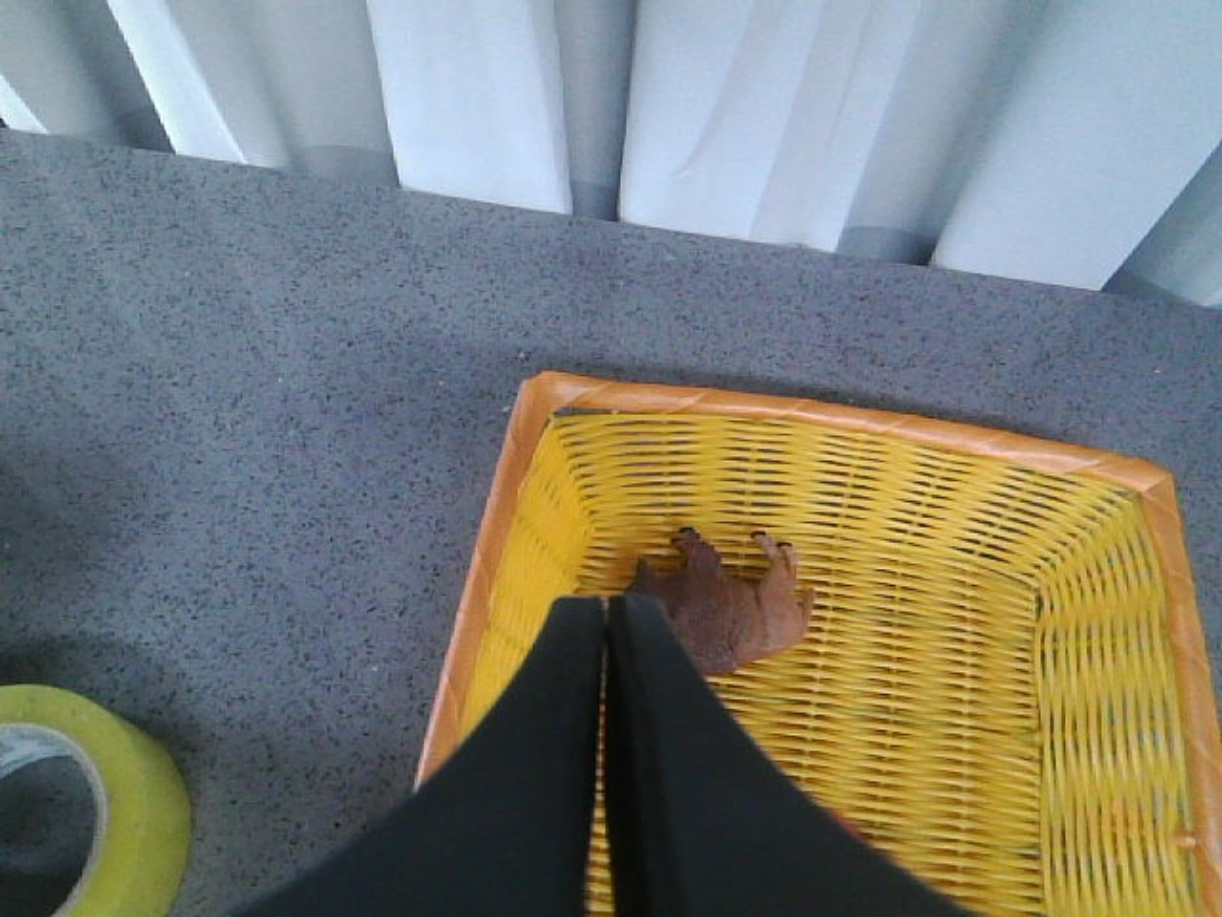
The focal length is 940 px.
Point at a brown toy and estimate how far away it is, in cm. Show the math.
Pixel: (732, 621)
Opposite edges: (680, 535), (782, 649)
Span in the image = sqrt((782 - 680)**2 + (649 - 535)**2) = 153 px
Physical span ~ 6.5 cm
Distance = focal length * physical span / span in the image = 940 * 6.5 / 153 = 39.9 cm
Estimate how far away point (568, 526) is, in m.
0.424
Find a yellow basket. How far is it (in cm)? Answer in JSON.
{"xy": [995, 696], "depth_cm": 41.2}
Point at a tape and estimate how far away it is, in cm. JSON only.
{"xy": [142, 807], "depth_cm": 34.7}
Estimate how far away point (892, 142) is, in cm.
49.0
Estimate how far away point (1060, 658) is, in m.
0.411
